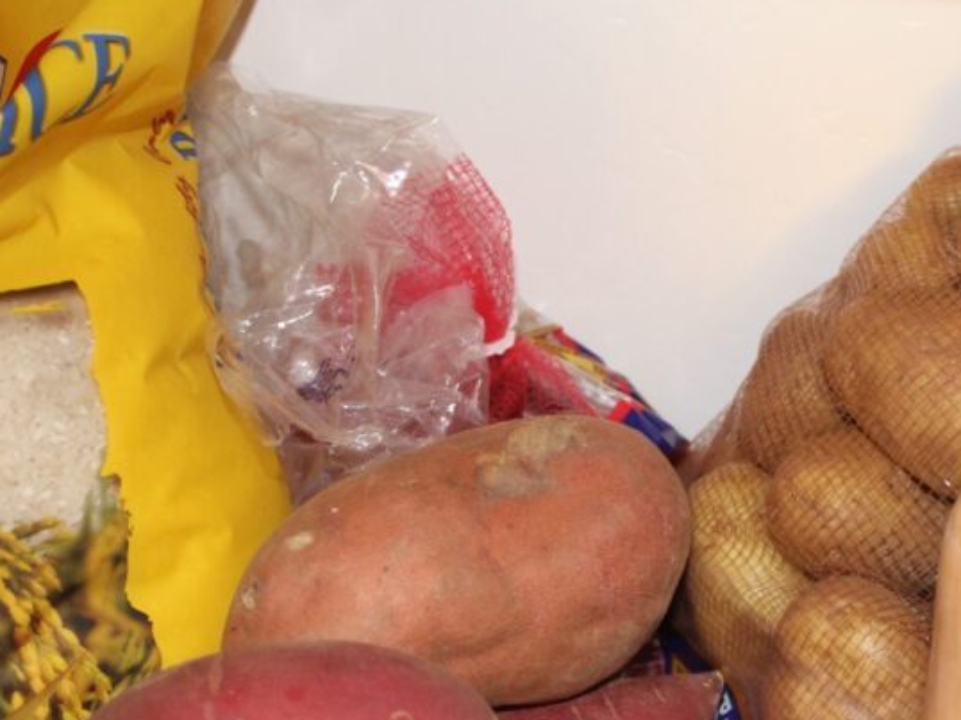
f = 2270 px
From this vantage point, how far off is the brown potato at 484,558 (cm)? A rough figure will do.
approximately 65 centimetres
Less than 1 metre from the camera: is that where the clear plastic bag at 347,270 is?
yes
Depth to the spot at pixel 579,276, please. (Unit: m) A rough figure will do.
approximately 0.80 metres
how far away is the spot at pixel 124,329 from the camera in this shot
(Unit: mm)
approximately 668 millimetres
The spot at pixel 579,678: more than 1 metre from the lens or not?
no
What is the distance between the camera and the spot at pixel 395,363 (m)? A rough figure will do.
approximately 0.73 metres
